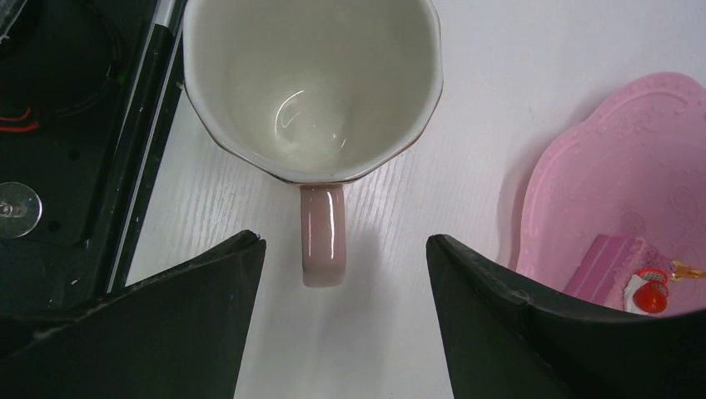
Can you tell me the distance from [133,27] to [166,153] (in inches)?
2.93

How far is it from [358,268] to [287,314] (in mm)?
50

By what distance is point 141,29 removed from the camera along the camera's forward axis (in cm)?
20.5

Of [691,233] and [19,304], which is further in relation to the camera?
[691,233]

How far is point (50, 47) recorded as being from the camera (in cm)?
15.4

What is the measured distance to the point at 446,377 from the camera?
22.3 centimetres

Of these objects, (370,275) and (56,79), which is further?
(370,275)

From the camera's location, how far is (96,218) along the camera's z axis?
198 mm

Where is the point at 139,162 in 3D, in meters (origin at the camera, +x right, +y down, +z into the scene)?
(-0.123, -0.021, 0.207)

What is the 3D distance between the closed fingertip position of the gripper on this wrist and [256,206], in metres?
0.085

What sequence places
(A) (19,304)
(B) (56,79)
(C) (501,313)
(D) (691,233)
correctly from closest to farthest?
(C) (501,313)
(B) (56,79)
(A) (19,304)
(D) (691,233)

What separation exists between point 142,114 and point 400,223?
166mm

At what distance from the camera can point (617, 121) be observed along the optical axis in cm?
23.6

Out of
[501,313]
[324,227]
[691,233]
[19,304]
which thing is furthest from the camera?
[691,233]

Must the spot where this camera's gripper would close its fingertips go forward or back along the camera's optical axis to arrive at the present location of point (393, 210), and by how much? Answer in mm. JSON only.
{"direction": "forward", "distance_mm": 75}

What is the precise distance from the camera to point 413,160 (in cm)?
22.8

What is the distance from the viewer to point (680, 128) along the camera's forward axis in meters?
0.246

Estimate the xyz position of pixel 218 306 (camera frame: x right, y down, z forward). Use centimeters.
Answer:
(-3.7, 3.1, 10.1)

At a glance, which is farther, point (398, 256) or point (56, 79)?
point (398, 256)

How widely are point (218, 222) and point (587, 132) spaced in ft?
0.783

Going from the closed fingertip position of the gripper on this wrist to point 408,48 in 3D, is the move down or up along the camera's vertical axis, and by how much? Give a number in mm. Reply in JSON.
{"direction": "up", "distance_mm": 70}

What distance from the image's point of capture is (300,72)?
0.196 metres

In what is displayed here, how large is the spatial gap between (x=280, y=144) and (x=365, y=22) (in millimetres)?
99

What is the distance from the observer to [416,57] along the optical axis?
0.399 feet

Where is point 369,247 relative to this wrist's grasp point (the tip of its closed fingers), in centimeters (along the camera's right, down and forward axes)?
(1.4, 1.2, 7.2)

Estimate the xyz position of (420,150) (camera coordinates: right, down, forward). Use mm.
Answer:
(45, -31, 229)

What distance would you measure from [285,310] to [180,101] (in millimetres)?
139
